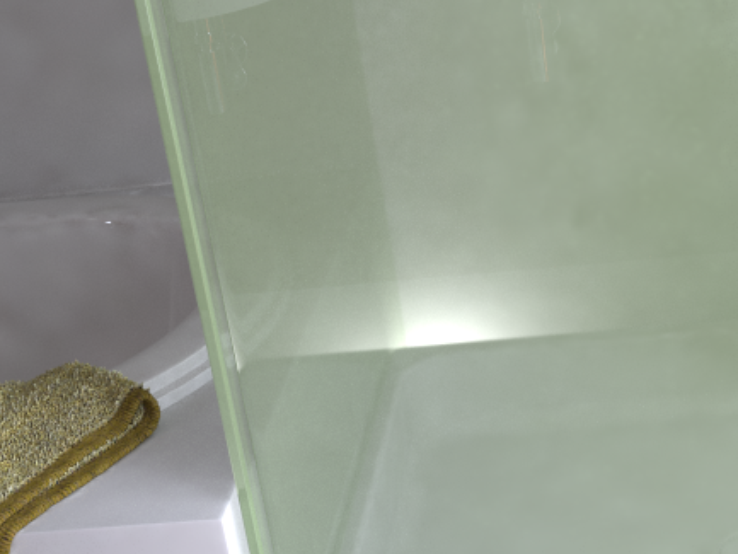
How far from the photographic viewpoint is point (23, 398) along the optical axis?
70.7 inches

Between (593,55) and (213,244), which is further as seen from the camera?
(213,244)

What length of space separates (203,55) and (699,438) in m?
0.64

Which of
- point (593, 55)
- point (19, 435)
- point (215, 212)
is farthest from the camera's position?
point (19, 435)

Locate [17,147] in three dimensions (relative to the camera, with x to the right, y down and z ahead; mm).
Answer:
(-593, -222, 2622)

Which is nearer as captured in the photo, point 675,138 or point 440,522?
point 675,138

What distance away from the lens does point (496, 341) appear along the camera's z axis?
5.07ft

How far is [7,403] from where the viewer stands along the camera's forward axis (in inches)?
70.6

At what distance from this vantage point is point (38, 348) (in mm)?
2534

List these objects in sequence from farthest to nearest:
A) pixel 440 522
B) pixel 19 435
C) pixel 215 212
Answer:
1. pixel 19 435
2. pixel 440 522
3. pixel 215 212

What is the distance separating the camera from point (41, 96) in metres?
2.58

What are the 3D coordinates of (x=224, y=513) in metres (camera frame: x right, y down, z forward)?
(-0.15, 0.25, 1.62)

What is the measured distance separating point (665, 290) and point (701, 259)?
48 mm

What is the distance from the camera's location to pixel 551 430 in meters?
1.58

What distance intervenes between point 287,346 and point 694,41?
0.52 meters

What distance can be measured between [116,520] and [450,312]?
1.38ft

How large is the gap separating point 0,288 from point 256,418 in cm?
101

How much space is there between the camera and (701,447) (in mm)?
1563

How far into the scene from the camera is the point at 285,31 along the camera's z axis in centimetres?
144

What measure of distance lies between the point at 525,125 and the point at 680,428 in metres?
0.37

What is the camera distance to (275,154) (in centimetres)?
149

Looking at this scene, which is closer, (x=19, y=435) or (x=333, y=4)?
(x=333, y=4)

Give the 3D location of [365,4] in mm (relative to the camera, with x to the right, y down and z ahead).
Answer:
(-3, -257, 1415)
